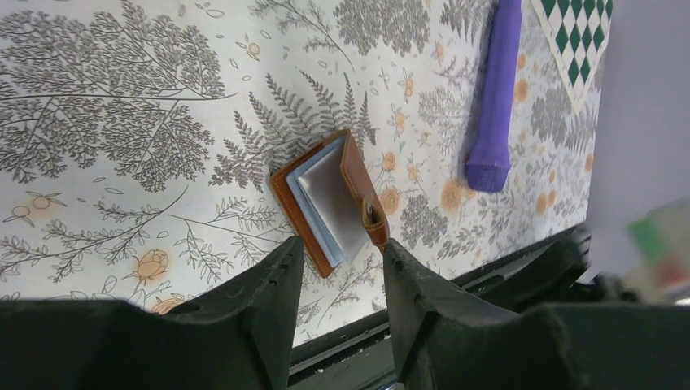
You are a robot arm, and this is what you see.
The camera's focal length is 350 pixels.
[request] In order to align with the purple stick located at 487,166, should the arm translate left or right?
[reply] Going by the photo, right.
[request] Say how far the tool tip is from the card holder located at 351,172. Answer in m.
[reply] 0.136 m away.
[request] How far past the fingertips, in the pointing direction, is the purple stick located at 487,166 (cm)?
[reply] Around 20.0 cm forward.
